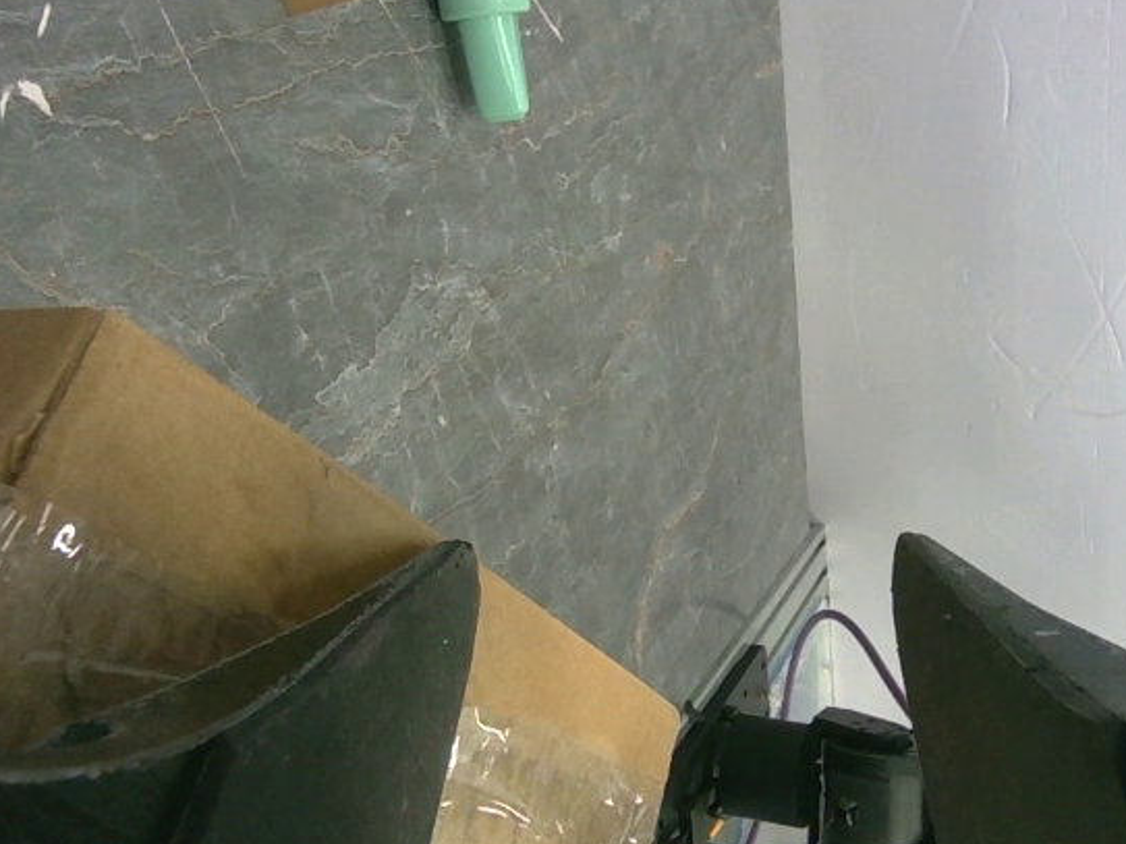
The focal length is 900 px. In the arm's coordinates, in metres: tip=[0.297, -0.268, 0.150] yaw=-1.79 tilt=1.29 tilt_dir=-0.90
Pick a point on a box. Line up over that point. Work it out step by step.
Box: pixel (36, 405)
Spot straight below the gripper: (100, 511)
Offset right in the picture ≈ -0.078 m
Offset up in the picture ≈ 0.025 m
Picture right, in the arm's axes = (cos(yaw), sin(yaw)) = (cos(-1.79), sin(-1.79)) = (-0.217, -0.976)
Picture up, in the arm's axes = (-sin(yaw), cos(yaw)) = (0.976, -0.217)
Move = offset right * picture right + offset up * picture up = -0.078 * (-0.217, -0.976) + 0.025 * (0.976, -0.217) = (0.041, 0.071) m
New position = tip + move = (0.297, -0.268) + (0.041, 0.071) = (0.338, -0.197) m
Length of the move = sqrt(0.041^2 + 0.071^2) = 0.082 m
Lined up to begin with (within 0.02 m)? 0.082 >= 0.02, so no
